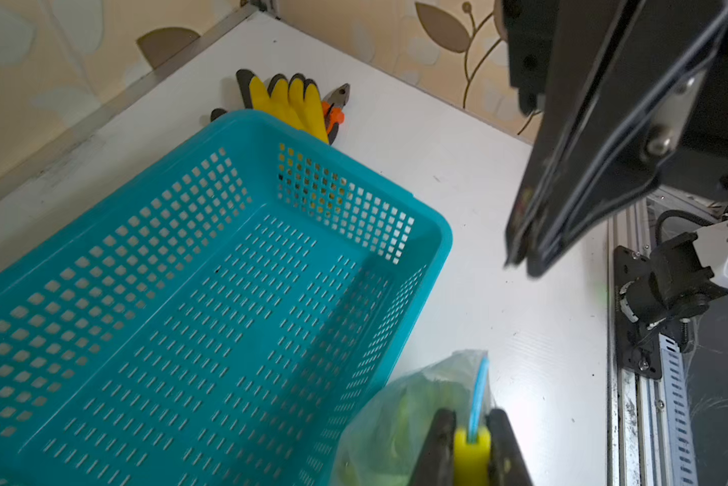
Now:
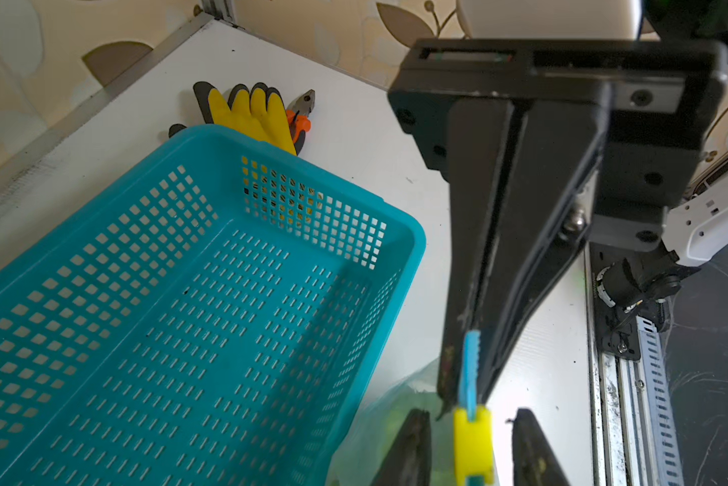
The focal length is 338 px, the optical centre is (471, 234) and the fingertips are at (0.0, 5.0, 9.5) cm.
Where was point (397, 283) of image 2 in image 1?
[423, 277]
